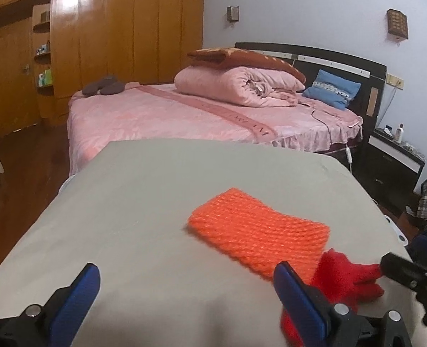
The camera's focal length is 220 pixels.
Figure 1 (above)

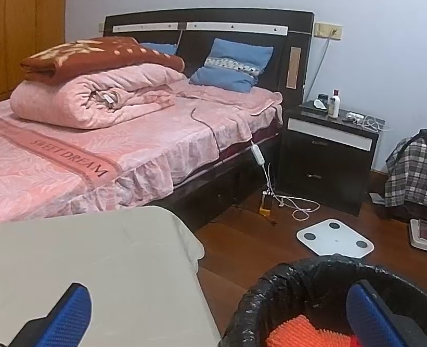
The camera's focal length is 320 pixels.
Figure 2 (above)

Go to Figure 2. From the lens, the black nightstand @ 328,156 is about 61.1 in away.
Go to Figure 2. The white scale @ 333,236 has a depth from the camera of 53.8 in.
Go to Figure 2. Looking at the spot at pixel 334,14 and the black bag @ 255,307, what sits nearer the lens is the black bag @ 255,307.
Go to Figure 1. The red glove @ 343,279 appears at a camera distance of 6.4 in.
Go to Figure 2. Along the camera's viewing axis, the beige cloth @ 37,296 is 15.0 in out.
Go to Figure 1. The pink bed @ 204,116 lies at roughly 36.0 in from the camera.
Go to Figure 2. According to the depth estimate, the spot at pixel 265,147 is 65.9 in from the camera.
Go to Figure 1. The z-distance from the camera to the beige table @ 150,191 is 11.9 in.
